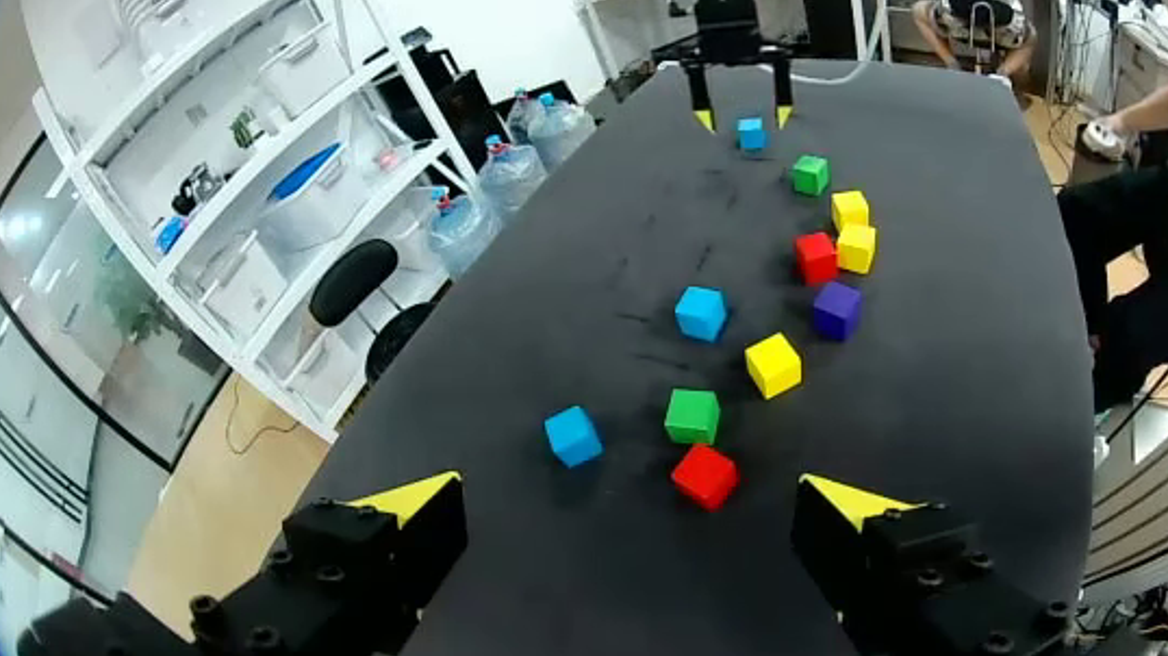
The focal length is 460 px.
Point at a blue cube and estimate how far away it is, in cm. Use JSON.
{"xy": [574, 439], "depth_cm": 31.9}
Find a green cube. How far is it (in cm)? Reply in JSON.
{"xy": [695, 411], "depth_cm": 30.6}
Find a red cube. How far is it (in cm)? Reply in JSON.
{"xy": [704, 476], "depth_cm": 27.2}
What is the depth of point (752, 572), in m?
0.247
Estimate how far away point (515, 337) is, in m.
0.454
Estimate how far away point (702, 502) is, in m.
0.271
